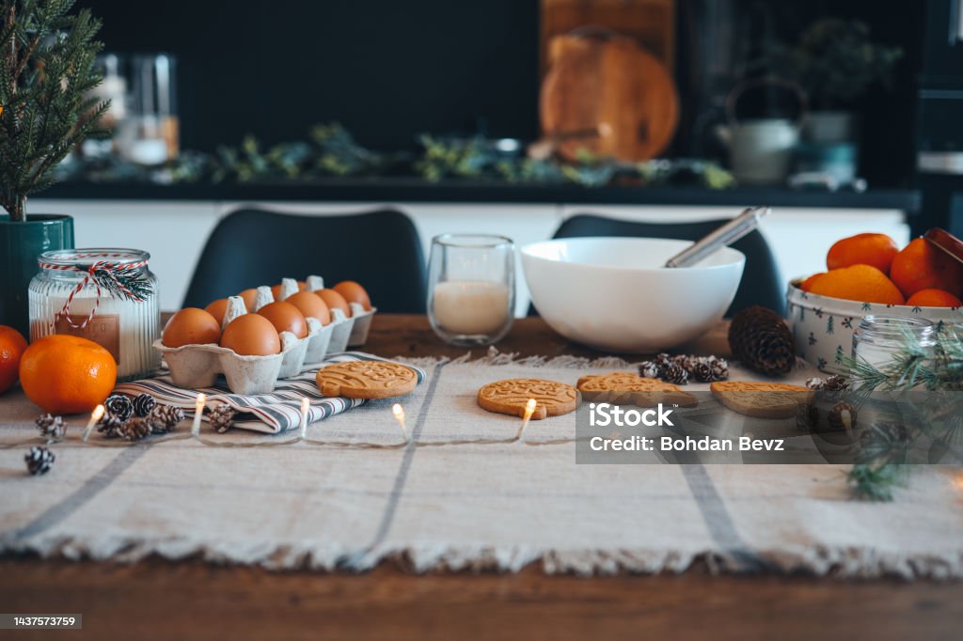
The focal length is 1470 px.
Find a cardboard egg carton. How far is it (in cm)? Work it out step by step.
Location: (271, 365)
Endpoints: (170, 372), (372, 315)
Size in pixels = sqrt((372 - 170)^2 + (372 - 315)^2) = 210 px
True size: about 21.9 cm
Distance from the camera = focal length * true size / size in pixels = 1470 * 21.9 / 210 = 153.3 cm
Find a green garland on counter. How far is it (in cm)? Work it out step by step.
Location: (425, 165)
Endpoints: (64, 165), (733, 180)
Size in pixels = sqrt((733 - 64)^2 + (180 - 165)^2) = 669 px
True size: about 148.6 cm
Distance from the camera = focal length * true size / size in pixels = 1470 * 148.6 / 669 = 326.5 cm
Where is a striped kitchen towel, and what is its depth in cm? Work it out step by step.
Location: (261, 406)
Endpoints: (117, 392), (423, 377)
Size in pixels = sqrt((423 - 117)^2 + (392 - 377)^2) = 306 px
True size: about 30.6 cm
Distance from the camera = focal length * true size / size in pixels = 1470 * 30.6 / 306 = 147.0 cm
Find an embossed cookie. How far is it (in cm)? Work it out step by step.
Location: (633, 390)
Endpoints: (577, 383), (697, 399)
Size in pixels = sqrt((697 - 577)^2 + (399 - 383)^2) = 121 px
True size: about 12.6 cm
Distance from the camera = focal length * true size / size in pixels = 1470 * 12.6 / 121 = 153.1 cm
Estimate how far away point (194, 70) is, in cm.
368.0
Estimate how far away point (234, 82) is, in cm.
368.2
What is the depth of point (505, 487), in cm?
128.7
